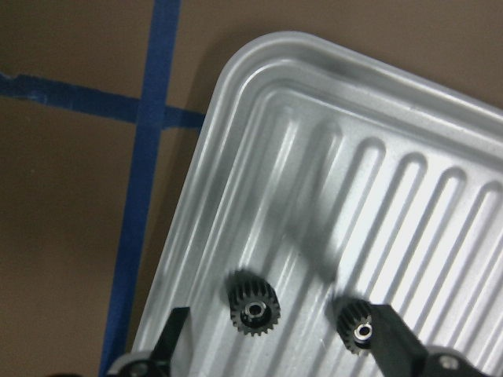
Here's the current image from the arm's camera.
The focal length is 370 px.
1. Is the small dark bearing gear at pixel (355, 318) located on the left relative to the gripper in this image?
no
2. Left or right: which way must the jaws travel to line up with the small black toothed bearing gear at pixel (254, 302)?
left
